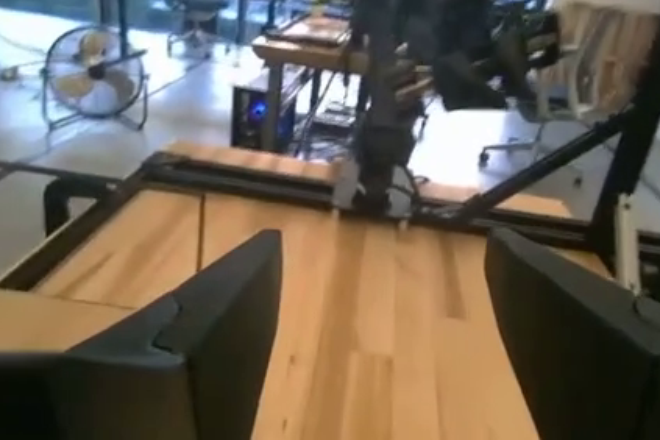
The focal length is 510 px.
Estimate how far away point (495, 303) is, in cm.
10.0
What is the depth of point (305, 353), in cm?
53.2
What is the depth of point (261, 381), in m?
0.087
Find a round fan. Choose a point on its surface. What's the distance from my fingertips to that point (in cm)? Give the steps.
Where the fingertips would meet: at (393, 253), depth: about 11.0 cm
Round fan: at (95, 78), depth: about 338.2 cm
Forward = object depth - fingertip depth = 338.2 - 11.0 = 327.2 cm
Right of the fingertips: about -169.4 cm
Down from the fingertips: about -59.7 cm
Straight-line distance = sqrt(forward^2 + right^2 + down^2) = sqrt(327.2^2 + (-169.4)^2 + (-59.7)^2) = 373.3 cm
